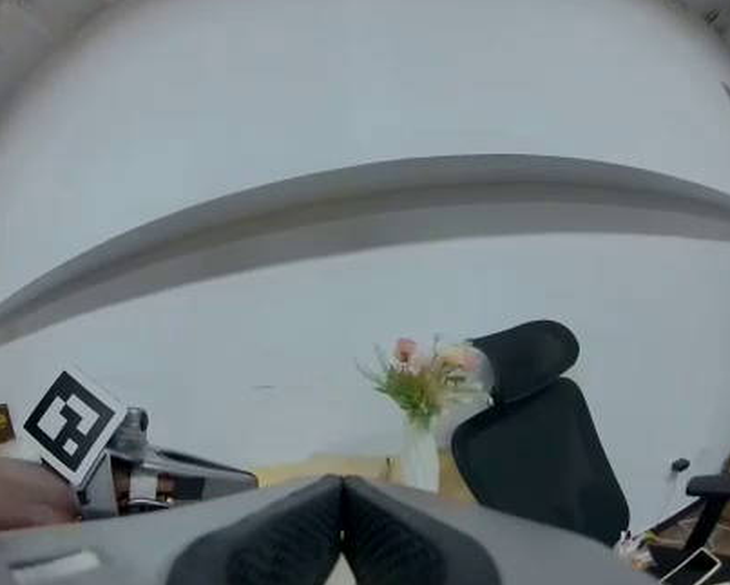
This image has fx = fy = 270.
The spot at pixel (x=194, y=421): less than 1300 millimetres from camera? Write 1 for yes and 0 for no.
1
Which object, the spot at pixel (x=533, y=486) or the spot at pixel (x=127, y=296), has more distance to the camera? Use a full sentence.
Of the spot at pixel (x=533, y=486) and the spot at pixel (x=127, y=296), the one with the larger depth is the spot at pixel (x=127, y=296).
Determine whether the spot at pixel (x=323, y=321) is located at a distance greater than 1000 millimetres from the camera. Write 1 for yes and 0 for no.
0
I need to know: is the spot at pixel (x=319, y=294) over 1500 millimetres from the camera? Write 1 for yes and 0 for no.
0
How far from the camera would you say the spot at pixel (x=308, y=207) is, in millimeters? No need to be exact. Use a full sentence.
By my estimate, the spot at pixel (x=308, y=207) is 797 millimetres from the camera.
What depth does the camera see the spot at pixel (x=174, y=252) at, in millimeters? No need to be exact. Use a full sentence.
The range from the camera to the spot at pixel (x=174, y=252) is 793 millimetres.
Could you work out the distance between the spot at pixel (x=308, y=207) and the spot at pixel (x=194, y=421), in millimeters? No need to be exact. Use a full sentence.
The estimated distance from the spot at pixel (x=194, y=421) to the spot at pixel (x=308, y=207) is 777 millimetres.
